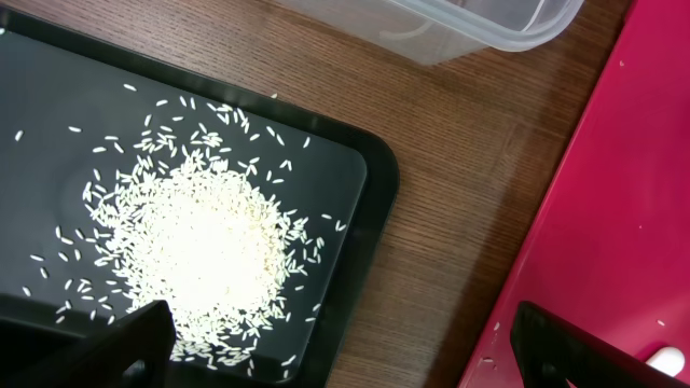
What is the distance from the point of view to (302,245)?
21.8cm

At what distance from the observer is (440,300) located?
23.7 cm

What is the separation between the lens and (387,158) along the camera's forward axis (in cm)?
21.4

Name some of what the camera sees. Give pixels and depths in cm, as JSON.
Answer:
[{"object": "black tray", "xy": [356, 174], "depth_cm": 21.3}]

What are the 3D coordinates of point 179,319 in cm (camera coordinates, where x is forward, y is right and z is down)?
(22.0, -10.5, 7.8)

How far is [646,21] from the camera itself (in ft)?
0.705

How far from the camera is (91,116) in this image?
193mm

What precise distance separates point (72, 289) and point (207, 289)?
80mm

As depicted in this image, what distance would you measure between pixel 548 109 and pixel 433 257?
11.9 centimetres

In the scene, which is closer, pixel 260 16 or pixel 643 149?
pixel 260 16

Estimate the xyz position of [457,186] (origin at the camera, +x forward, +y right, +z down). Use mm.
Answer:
(224, 72, -5)

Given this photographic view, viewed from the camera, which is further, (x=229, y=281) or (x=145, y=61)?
(x=229, y=281)

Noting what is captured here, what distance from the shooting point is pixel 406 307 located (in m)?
0.236

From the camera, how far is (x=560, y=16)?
4.32 inches

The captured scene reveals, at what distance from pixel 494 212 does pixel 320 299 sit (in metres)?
0.127

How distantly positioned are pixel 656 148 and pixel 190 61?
29.9cm

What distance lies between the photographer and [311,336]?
0.230m
